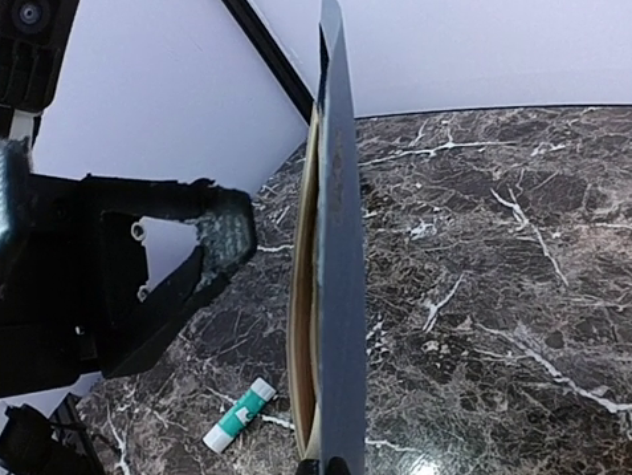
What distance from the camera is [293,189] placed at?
0.755 m

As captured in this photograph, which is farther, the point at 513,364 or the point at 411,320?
the point at 411,320

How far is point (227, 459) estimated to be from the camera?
41.1cm

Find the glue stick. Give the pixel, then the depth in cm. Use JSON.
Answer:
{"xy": [240, 414], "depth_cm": 42.1}

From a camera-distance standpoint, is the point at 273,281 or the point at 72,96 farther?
the point at 72,96

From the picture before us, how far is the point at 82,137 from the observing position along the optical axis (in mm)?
664

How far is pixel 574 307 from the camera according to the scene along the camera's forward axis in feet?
1.085

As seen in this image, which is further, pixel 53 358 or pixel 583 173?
pixel 583 173

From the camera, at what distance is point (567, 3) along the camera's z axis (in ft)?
1.440

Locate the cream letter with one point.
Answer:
(302, 311)

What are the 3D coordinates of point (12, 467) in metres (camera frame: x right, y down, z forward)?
(-0.351, 0.263, 0.397)

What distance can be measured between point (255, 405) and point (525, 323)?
0.873 feet

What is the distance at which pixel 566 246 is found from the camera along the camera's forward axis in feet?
1.233

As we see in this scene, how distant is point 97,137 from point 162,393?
423 mm

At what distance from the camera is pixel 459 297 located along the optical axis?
0.407 meters

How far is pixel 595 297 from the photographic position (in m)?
0.323

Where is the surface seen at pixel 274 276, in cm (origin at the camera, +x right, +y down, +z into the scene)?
(-5.4, 5.1, 59.6)

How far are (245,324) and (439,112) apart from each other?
1.515ft

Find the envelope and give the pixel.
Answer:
(341, 258)

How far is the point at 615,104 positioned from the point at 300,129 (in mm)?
625
